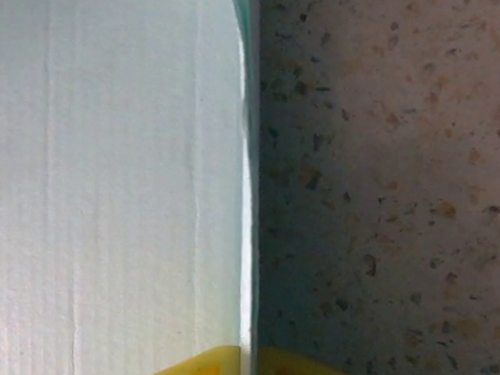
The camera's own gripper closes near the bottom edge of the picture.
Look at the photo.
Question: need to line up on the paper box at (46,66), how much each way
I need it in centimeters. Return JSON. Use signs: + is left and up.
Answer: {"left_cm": 5.2, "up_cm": 4.4}

